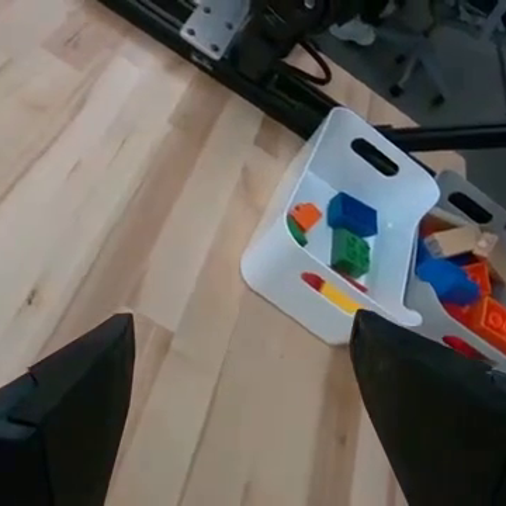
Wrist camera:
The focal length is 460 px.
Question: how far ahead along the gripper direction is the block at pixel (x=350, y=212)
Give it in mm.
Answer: 359 millimeters.

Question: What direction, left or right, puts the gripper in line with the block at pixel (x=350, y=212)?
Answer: Right.

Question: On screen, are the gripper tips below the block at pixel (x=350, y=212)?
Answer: Yes.

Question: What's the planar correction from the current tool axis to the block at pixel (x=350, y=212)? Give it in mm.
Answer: 144 millimeters to the right; 61 millimeters down.

